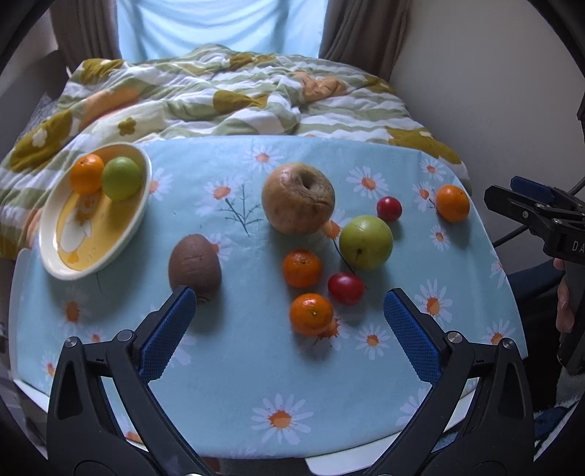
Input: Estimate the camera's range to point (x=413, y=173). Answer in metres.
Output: Roughly 0.317 metres.
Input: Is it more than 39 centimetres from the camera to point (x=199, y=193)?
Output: Nope
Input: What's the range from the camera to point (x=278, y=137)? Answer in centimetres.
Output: Maybe 31.5 centimetres.
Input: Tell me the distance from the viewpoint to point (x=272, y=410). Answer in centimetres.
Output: Roughly 14.5 centimetres from the viewpoint.
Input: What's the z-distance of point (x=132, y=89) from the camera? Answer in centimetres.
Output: That's 56.2 centimetres.
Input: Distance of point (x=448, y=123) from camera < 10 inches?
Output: Nope
